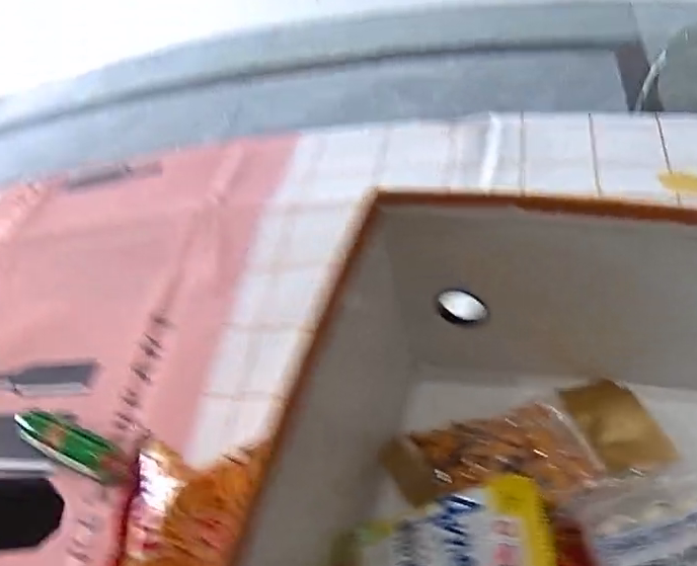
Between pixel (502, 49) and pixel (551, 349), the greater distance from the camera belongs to pixel (502, 49).
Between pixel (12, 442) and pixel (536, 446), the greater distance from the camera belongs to pixel (12, 442).
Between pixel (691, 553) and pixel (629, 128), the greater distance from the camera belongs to pixel (629, 128).
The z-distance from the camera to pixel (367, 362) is 12.8 inches.
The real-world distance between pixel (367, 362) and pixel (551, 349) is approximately 3.8 inches.
